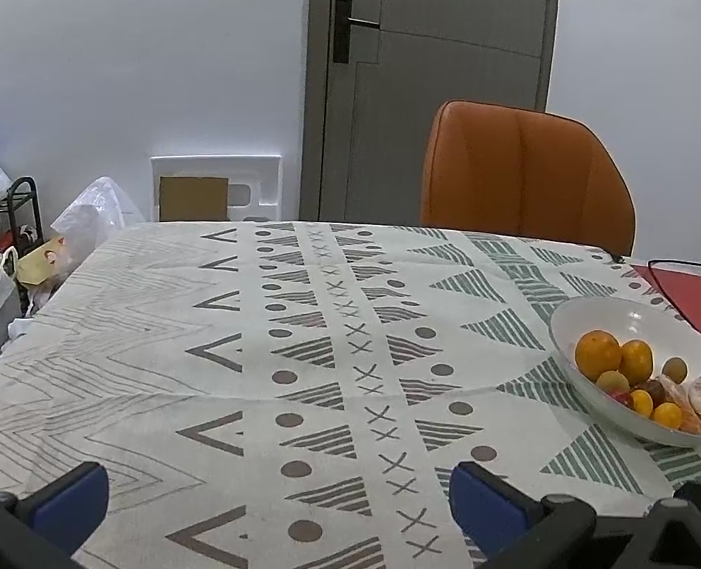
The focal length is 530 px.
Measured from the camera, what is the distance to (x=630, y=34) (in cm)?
128.1

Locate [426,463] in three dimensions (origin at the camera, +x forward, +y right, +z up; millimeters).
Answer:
(320, 51, -113)

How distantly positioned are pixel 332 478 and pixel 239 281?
264 millimetres

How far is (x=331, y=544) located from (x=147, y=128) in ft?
5.768

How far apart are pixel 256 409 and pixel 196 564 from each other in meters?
0.133

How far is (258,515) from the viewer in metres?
0.266

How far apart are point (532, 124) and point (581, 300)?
0.622m

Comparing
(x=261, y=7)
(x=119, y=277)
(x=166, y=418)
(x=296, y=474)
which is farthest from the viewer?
(x=261, y=7)

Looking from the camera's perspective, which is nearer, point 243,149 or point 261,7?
point 261,7

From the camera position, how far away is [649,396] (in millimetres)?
366

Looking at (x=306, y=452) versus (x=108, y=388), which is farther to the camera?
(x=108, y=388)

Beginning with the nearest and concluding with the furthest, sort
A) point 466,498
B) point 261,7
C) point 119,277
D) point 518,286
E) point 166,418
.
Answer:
point 466,498 < point 166,418 < point 119,277 < point 518,286 < point 261,7

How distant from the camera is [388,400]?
0.375m

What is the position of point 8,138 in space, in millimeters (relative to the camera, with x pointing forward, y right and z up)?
(1616, -1250, 591)

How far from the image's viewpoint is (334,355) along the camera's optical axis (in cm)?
41.3

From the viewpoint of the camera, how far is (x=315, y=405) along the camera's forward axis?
36.2cm

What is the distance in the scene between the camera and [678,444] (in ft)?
1.067

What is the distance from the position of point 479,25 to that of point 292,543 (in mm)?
1867

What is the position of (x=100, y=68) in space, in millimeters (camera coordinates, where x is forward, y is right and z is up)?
(1583, -841, 787)

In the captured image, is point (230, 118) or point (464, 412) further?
point (230, 118)

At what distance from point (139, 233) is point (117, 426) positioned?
1.174 ft

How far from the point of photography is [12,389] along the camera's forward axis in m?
0.324

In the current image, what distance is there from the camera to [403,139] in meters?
1.845
